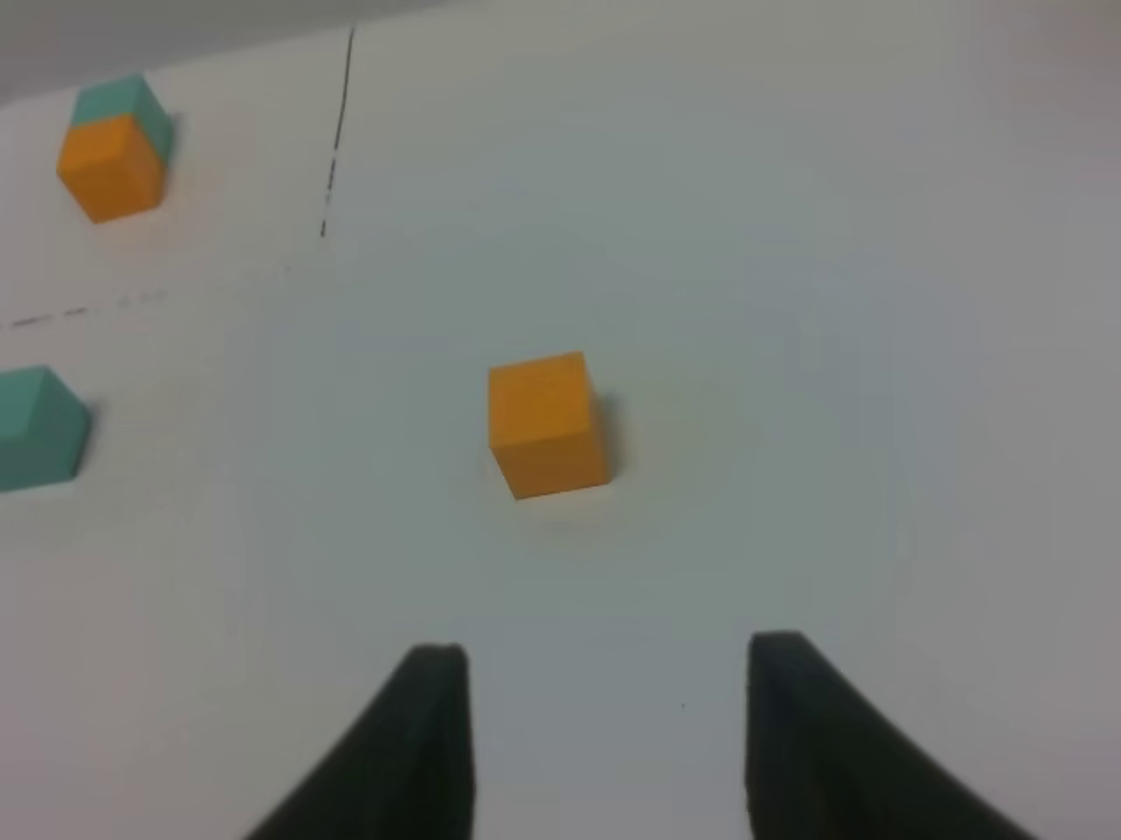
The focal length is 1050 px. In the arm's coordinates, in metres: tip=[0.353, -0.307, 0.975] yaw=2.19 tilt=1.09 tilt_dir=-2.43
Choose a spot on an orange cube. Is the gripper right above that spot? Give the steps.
Orange cube: pixel (547, 426)
Going straight down, the gripper lands: below the image
Error right in the image ≈ -0.042 m
Error up in the image ≈ 0.208 m
Image right, in the arm's axes = (cos(yaw), sin(yaw)) = (cos(2.19), sin(2.19)) = (-0.580, 0.814)
Image up, in the arm's axes = (-sin(yaw), cos(yaw)) = (-0.814, -0.580)
Move = error right × image right + error up × image up = -0.042 × (-0.580, 0.814) + 0.208 × (-0.814, -0.580) = (-0.145, -0.155) m
Goal = tip + move = (0.353, -0.307) + (-0.145, -0.155) = (0.208, -0.462) m
Distance to move = √((-0.145)² + (-0.155)²) = 0.212 m
Lined up (within 0.02 m)? 0.212 ≥ 0.02, so no
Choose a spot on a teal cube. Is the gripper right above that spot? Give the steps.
Teal cube: pixel (35, 426)
Going straight down, the gripper lands: below the image
Error right in the image ≈ -0.282 m
Error up in the image ≈ 0.259 m
Image right, in the arm's axes = (cos(yaw), sin(yaw)) = (cos(2.19), sin(2.19)) = (-0.580, 0.814)
Image up, in the arm's axes = (-sin(yaw), cos(yaw)) = (-0.814, -0.580)
Move = error right × image right + error up × image up = -0.282 × (-0.580, 0.814) + 0.259 × (-0.814, -0.580) = (-0.047, -0.380) m
Goal = tip + move = (0.353, -0.307) + (-0.047, -0.380) = (0.306, -0.687) m
Distance to move = √((-0.047)² + (-0.380)²) = 0.383 m
Lined up (within 0.02 m)? 0.383 ≥ 0.02, so no
